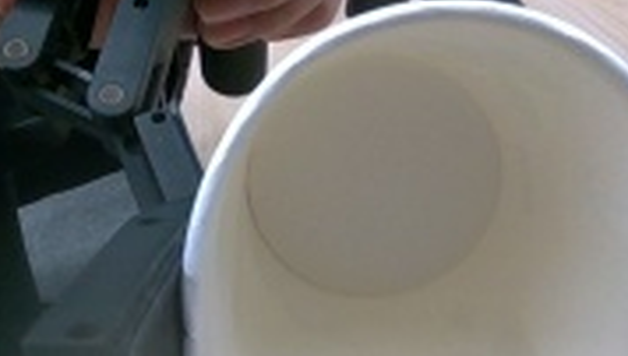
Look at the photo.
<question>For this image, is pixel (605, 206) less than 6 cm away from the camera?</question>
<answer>No</answer>
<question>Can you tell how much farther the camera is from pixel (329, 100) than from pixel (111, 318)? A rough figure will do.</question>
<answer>6 cm</answer>
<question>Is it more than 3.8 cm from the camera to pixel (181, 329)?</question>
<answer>Yes</answer>
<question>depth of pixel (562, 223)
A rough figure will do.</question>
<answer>12 cm</answer>
